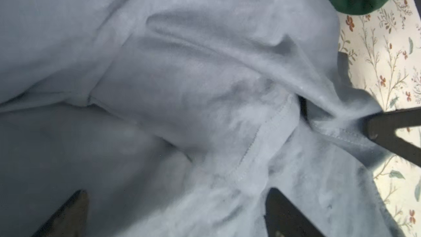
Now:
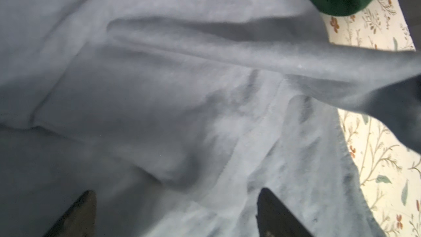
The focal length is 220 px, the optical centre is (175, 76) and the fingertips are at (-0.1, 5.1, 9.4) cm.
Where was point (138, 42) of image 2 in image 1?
[173, 35]
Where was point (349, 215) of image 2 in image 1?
[363, 205]
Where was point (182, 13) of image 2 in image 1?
[211, 9]
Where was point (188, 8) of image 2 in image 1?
[216, 5]
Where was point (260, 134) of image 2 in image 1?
[280, 121]
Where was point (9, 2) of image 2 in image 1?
out of view
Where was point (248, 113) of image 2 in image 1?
[270, 102]
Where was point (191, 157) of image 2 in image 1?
[219, 139]
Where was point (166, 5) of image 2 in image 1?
[197, 2]
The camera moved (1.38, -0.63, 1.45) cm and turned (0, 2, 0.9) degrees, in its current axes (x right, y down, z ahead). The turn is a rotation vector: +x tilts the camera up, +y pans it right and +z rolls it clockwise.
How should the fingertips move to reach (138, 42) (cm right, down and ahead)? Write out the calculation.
Match in image 1: (173, 35)
Lens distortion: small
Corrected for the turn = (173, 35) rotated by (0, -2, -0.9) degrees = (165, 35)
Shift in x = 165 - 138 = 27 px
Pixels from centre = 165 - 175 = -10 px
Depth = (focal length * move right - pixels from centre * move ahead) / shift = (220 * 1.38 - (-10) * 1.45) / 27 = (303.6 - (-14.5)) / 27 = 318.1 / 27 = 11.8 cm
Right of the camera = (x - centre x) * depth / focal length = (138 - 175) * 11.8 / 220 = -2.0 cm
Down from the camera = (y - centre y) * depth / focal length = (42 - 76) * 11.8 / 220 = -1.8 cm
Offset = (right, down, depth) - fingertips = (-2.0, -1.8, 11.8) - (-0.1, 5.1, 9.4) = (-1.9, -6.9, 2.4) cm
If I closed now, would that point be between the fingertips? no
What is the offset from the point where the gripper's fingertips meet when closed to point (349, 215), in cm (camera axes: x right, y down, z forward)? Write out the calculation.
Match in image 1: (363, 205)
Lens distortion: small
Corrected for the turn = (363, 205) rotated by (0, -2, -0.9) degrees = (352, 198)
Shift in y = 198 - 215 = -17 px
Pixels from centre = 198 - 76 = 122 px
Depth = (focal length * move down - pixels from centre * move ahead) / shift = (220 * (-0.63) - 122 * 1.45) / (-17) = (-138.6 - 176.9) / (-17) = -315.5 / (-17) = 18.6 cm
Right of the camera ≈ 14.8 cm
Down from the camera ≈ 11.0 cm
Offset = (right, down, depth) - fingertips = (14.8, 11.0, 18.6) - (-0.1, 5.1, 9.4) = (14.9, 5.9, 9.2) cm
If I closed now, would that point be between the fingertips? no
